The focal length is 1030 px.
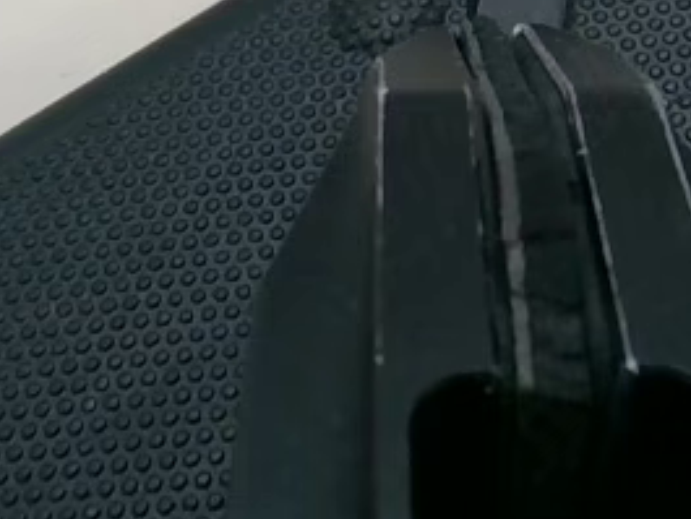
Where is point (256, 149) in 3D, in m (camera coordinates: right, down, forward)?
(-0.010, -0.012, 0.115)

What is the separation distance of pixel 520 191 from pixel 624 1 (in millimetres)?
54

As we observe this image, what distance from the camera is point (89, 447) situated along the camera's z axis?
0.336ft

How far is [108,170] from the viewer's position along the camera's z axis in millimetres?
119

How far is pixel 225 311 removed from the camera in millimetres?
107

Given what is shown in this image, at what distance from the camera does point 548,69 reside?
7.8 cm

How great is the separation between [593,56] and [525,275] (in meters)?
0.03

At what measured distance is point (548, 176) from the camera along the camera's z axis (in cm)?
6.6

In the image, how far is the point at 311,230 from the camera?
0.218 ft

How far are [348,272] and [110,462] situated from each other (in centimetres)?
4.8

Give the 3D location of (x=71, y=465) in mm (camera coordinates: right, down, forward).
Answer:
(-25, 19, 103)

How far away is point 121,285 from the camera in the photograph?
0.11 meters

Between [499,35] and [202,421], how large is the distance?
0.150ft

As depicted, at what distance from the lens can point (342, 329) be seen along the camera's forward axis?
6.0 centimetres

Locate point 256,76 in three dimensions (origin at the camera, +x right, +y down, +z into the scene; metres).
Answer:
(-0.010, -0.021, 0.118)

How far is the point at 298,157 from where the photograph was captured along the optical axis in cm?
11.3

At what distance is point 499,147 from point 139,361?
5.2cm
